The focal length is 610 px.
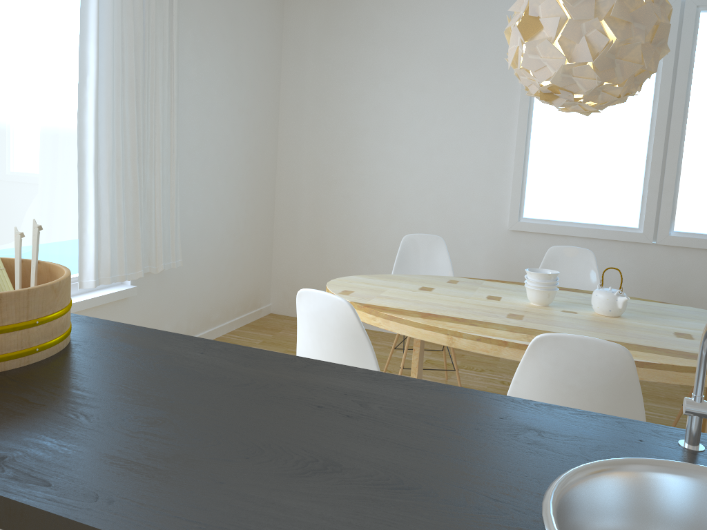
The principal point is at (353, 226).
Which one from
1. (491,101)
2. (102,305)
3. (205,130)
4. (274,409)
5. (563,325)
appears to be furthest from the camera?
(491,101)

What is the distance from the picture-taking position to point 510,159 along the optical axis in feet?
14.2

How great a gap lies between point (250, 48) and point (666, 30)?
2.92 metres

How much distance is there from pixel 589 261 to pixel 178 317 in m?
2.55

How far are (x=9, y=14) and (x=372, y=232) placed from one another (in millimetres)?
2814

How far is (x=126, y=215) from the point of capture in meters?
3.23

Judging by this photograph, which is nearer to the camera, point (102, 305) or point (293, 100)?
point (102, 305)

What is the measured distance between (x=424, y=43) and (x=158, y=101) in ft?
6.64

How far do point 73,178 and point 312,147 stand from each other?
82.1 inches

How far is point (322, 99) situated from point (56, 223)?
2351 millimetres

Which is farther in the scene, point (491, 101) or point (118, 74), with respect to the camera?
point (491, 101)

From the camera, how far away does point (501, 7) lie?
4.26 meters

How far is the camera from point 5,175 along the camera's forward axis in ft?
9.06

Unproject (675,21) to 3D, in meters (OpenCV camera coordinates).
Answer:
(2.03, -1.29, 3.85)

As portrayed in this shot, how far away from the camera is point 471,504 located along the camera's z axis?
2.39 feet

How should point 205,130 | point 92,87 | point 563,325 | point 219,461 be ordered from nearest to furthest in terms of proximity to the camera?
point 219,461 → point 563,325 → point 92,87 → point 205,130

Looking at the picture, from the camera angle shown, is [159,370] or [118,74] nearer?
[159,370]

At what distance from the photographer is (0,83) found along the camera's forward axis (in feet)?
8.83

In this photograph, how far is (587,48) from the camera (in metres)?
2.25

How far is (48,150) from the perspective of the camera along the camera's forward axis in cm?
297

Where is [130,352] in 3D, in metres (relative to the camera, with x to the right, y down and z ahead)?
(-0.43, 0.24, 1.18)

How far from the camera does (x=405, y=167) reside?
460 cm

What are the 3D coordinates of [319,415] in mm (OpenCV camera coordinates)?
(-53, 293, 950)
